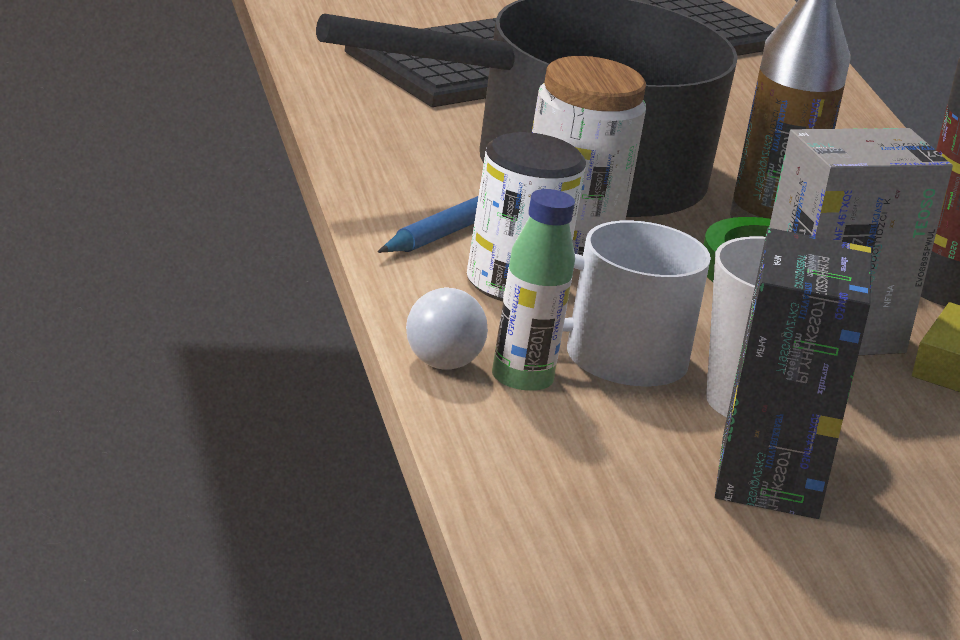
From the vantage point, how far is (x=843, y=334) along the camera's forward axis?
1616mm

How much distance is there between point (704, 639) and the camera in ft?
5.026

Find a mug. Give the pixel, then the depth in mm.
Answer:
(635, 306), 1778 mm

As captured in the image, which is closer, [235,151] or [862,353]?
[862,353]

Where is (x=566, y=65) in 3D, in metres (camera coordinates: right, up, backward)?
(0.066, 0.194, -1.956)

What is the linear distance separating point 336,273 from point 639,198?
273 millimetres

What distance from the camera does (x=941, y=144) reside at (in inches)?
77.46

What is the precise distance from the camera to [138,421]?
2.907 metres

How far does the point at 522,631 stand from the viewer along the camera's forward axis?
1.512 m

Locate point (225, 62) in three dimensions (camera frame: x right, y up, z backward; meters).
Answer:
(-0.387, 0.392, -3.896)

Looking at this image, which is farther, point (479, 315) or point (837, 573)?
point (479, 315)

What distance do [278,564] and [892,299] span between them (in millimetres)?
992

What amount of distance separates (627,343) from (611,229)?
0.093 metres

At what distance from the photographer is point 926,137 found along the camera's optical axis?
403.4 centimetres

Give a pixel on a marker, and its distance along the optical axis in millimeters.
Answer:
(433, 227), 1954 millimeters

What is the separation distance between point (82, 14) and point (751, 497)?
98.96 inches

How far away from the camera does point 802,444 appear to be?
5.428ft

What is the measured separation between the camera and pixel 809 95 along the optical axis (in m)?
2.010

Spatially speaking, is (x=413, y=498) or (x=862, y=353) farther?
(x=862, y=353)
